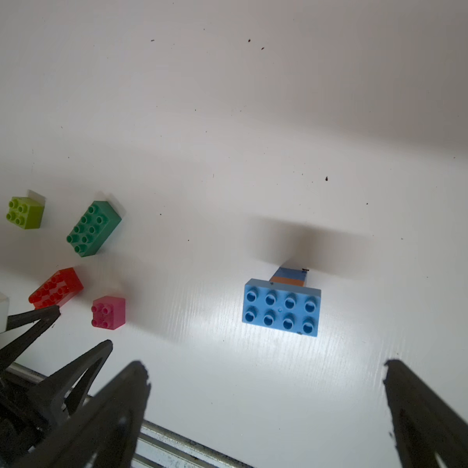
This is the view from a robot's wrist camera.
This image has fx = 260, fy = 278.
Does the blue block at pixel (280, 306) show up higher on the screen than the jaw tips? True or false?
True.

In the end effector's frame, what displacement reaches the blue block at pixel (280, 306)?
Right by 0.6 in, down by 2.3 in, forward by 4.1 in.

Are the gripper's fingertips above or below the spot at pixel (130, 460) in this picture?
Above.

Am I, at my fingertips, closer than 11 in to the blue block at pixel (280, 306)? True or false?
True.

